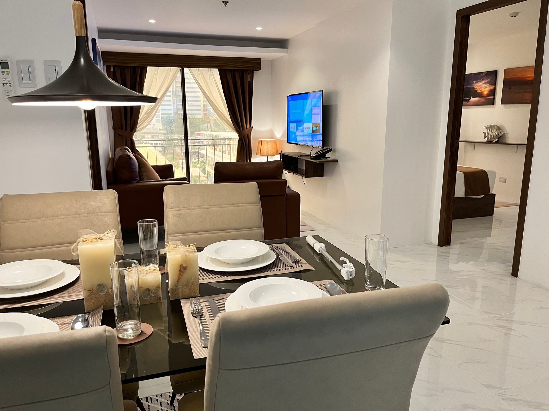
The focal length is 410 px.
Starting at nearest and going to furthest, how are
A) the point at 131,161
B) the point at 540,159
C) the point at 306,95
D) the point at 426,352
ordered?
the point at 426,352 → the point at 540,159 → the point at 131,161 → the point at 306,95

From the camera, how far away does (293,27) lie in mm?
5285

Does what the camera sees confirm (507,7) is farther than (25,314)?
Yes

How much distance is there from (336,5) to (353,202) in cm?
208

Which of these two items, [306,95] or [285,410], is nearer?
[285,410]

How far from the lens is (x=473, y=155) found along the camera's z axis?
689 cm

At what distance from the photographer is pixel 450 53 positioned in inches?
150

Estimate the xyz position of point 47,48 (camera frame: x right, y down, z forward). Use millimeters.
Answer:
(-1413, -975, 2529)

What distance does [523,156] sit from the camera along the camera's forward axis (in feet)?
19.7

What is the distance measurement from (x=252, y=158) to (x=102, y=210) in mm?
5499

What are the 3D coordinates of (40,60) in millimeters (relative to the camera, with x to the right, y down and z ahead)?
(-1453, -904, 2529)

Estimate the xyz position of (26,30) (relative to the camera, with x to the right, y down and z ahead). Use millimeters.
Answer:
(-1508, -1068, 2473)

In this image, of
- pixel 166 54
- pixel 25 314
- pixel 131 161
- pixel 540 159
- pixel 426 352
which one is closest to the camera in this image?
pixel 25 314

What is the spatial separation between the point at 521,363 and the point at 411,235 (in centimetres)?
209

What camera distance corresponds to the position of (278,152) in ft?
22.1

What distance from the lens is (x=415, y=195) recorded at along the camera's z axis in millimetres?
4078

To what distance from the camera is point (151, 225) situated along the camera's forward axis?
1.42 metres

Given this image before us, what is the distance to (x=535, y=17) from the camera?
4.80 meters

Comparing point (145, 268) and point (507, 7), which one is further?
point (507, 7)

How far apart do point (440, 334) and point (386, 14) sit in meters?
2.81

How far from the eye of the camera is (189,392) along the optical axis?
4.42 feet

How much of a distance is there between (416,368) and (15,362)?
766mm

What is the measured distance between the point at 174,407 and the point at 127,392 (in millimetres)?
485
